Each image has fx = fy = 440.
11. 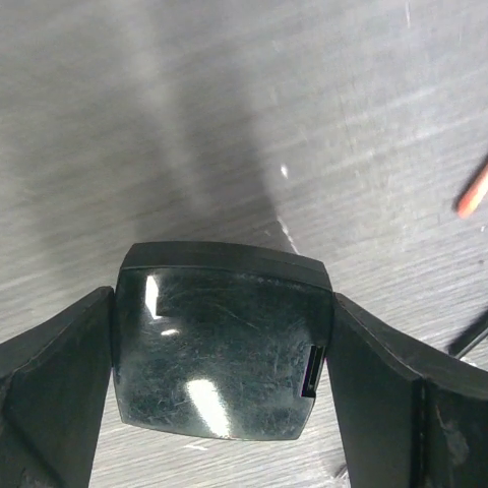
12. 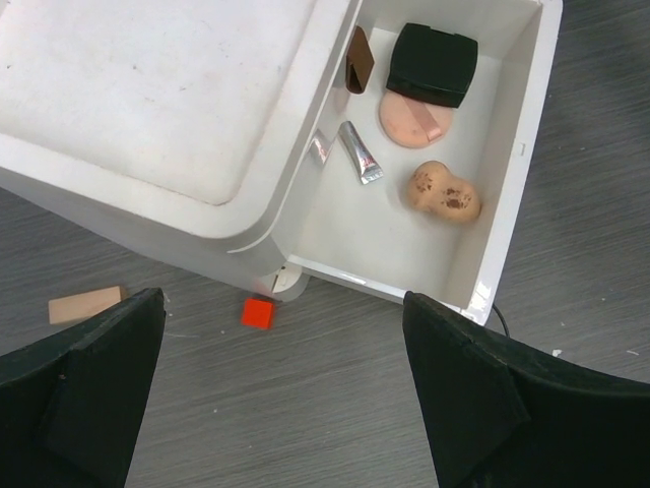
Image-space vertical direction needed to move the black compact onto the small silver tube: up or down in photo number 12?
Down
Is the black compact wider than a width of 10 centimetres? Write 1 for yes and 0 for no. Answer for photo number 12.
0
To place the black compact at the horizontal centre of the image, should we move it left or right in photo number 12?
Left
